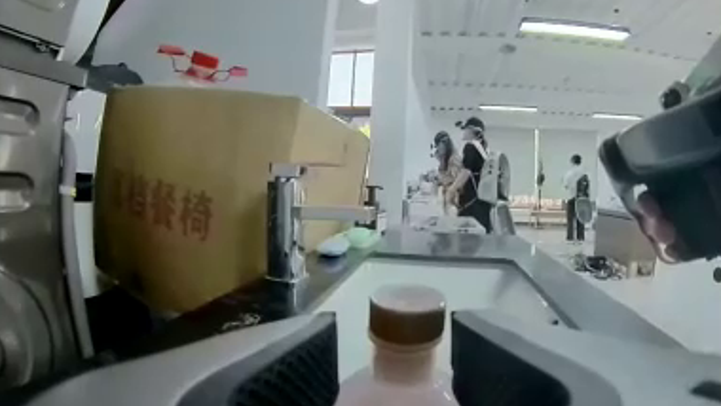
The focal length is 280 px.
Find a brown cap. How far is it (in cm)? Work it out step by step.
Location: (414, 329)
Opposite edges: (370, 316), (444, 316)
Apparent span = 444 − 370 = 74 px
Actual span ≈ 2.7 cm
Distance from the camera = focal length × actual span ÷ apparent span = 280 × 2.7 ÷ 74 = 10.2 cm
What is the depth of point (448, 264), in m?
0.574
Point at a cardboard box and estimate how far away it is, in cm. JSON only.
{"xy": [183, 160], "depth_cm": 44.8}
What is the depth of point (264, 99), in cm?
44.8
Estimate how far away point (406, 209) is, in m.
1.548
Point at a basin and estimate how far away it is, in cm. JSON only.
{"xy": [469, 285], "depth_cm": 48.8}
